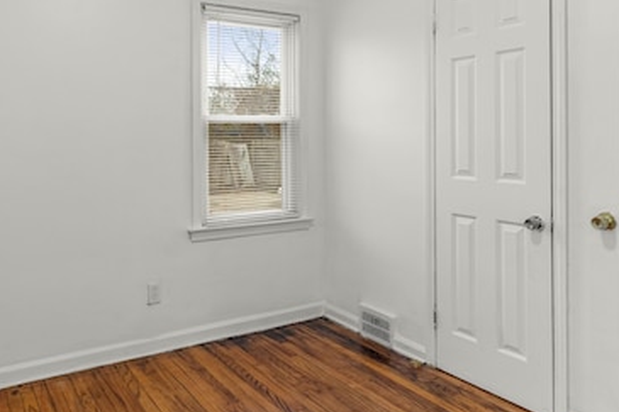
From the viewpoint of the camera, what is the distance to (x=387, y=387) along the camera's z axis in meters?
2.89

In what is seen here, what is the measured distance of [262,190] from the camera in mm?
3637

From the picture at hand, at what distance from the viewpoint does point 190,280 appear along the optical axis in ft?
10.9

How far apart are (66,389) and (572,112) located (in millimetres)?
2765

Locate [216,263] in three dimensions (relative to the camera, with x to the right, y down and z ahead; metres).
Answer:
(-0.62, 0.37, 3.41)

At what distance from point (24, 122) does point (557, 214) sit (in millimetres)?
2650

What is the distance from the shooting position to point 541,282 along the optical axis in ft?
8.48

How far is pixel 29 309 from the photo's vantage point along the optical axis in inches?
108

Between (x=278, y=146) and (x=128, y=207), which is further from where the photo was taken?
(x=278, y=146)

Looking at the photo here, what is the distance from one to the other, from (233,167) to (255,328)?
3.57ft

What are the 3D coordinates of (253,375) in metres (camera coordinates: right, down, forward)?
(-0.32, 0.91, 2.96)

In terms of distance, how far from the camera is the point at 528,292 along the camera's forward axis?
2.65 metres

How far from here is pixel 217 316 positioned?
3.45 metres

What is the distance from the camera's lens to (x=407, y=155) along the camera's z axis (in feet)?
10.4

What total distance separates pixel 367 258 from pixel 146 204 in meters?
1.47

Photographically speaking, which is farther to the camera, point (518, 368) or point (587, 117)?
point (518, 368)

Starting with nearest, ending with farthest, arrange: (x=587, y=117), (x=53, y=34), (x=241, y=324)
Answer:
(x=587, y=117), (x=53, y=34), (x=241, y=324)

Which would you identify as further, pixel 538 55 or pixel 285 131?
pixel 285 131

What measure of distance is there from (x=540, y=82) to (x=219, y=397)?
2.15m

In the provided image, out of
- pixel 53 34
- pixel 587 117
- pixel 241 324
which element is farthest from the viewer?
pixel 241 324

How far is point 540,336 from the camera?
261 centimetres

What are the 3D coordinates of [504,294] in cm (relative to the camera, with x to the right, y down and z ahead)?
(94, 42, 276)

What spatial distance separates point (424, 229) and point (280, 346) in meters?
1.15
